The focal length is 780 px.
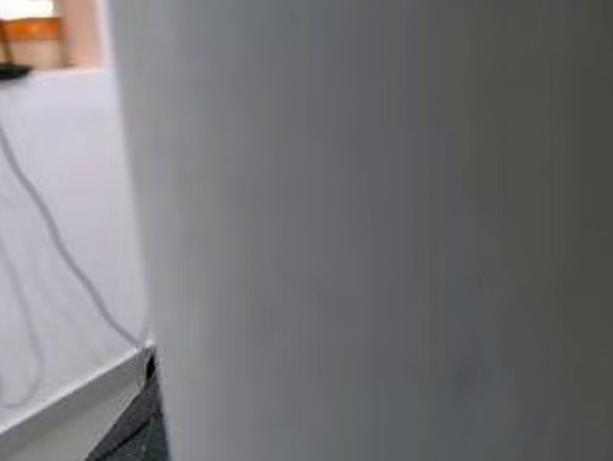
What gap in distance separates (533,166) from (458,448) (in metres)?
0.02

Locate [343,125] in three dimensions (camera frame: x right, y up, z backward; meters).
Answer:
(0.002, 0.006, -0.046)

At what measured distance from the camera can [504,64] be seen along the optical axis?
1.71 inches

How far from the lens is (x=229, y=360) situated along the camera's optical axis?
0.183 ft

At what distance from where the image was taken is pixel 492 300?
4.8 centimetres

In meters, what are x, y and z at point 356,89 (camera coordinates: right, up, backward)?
(0.003, 0.008, -0.045)

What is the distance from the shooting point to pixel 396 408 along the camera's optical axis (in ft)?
0.17

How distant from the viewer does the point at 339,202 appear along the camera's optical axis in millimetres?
48

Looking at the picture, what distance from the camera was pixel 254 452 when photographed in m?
0.06

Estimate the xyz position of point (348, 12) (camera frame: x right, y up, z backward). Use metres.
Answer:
(0.002, 0.013, -0.044)

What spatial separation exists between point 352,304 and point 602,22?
2.2 cm

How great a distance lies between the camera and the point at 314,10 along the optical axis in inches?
1.76

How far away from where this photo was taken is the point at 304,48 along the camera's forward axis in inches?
1.80

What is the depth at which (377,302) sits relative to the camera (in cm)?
4.9
